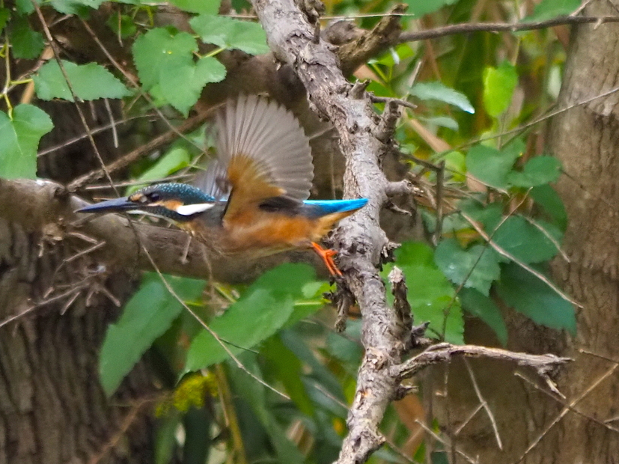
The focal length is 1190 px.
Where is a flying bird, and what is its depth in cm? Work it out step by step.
Position in the image: (248, 188)
Endpoints: (78, 211), (365, 199)
Apparent size = sqrt((365 - 78)^2 + (211 - 199)^2) = 287 px
Actual size ≈ 15.8 cm
Depth = focal length * actual size / apparent size = 1190 * 15.8 / 287 = 65.5 cm
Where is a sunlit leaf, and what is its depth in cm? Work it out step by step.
Position in the image: (141, 325)
Endpoints: (102, 385), (180, 278)
Apparent size = sqrt((180 - 102)^2 + (385 - 278)^2) = 132 px
Actual size ≈ 8.2 cm
Depth = focal length * actual size / apparent size = 1190 * 8.2 / 132 = 73.9 cm
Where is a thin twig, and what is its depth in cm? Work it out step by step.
Position in the image: (483, 404)
Endpoints: (464, 358), (501, 450)
Apparent size = sqrt((501 - 464)^2 + (450 - 358)^2) = 99 px
Actual size ≈ 5.6 cm
Depth = focal length * actual size / apparent size = 1190 * 5.6 / 99 = 67.3 cm
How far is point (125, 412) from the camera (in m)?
0.86
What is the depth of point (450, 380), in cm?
79.8
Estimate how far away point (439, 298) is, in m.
0.66
